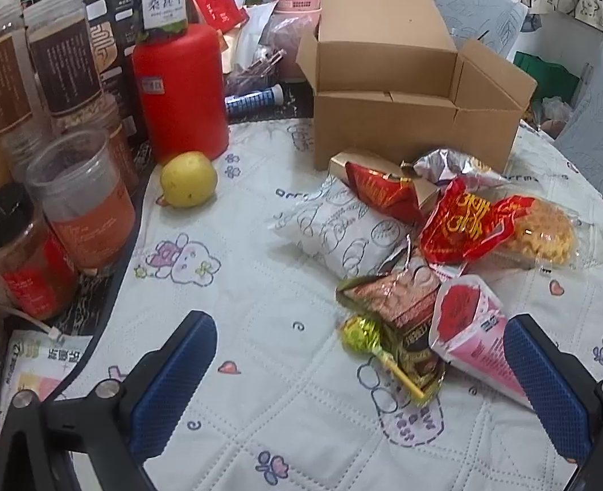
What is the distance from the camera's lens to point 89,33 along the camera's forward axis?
8.52 inches

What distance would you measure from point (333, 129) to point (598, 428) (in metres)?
0.334

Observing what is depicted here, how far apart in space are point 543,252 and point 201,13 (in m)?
0.506

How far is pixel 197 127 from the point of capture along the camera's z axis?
14.14 inches

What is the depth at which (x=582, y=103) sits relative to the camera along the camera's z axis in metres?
0.567

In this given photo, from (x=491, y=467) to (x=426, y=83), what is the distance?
54.6 cm

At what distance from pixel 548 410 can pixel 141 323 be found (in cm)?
25.7

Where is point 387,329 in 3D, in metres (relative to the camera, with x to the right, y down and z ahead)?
(0.056, 0.057, 0.224)

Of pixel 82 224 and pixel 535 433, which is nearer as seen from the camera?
pixel 535 433

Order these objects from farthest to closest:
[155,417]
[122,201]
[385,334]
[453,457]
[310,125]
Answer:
[310,125] > [122,201] > [385,334] > [453,457] > [155,417]

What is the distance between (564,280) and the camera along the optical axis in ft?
0.791

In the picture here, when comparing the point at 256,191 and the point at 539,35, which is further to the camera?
the point at 539,35

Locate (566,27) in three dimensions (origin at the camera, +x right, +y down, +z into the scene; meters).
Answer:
(1.716, -1.437, 1.466)

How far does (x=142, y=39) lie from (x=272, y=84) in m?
0.247

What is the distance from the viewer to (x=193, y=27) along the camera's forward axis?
1.042 ft

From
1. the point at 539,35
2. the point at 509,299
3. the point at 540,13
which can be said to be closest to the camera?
the point at 509,299

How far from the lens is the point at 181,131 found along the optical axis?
1.158ft

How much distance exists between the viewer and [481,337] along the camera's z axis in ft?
0.676

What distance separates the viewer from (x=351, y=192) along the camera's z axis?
286 mm

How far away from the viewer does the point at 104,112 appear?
272mm

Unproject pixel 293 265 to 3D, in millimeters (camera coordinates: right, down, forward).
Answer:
(-7, 16, 289)

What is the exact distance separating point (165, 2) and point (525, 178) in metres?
0.447

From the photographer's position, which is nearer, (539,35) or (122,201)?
(122,201)
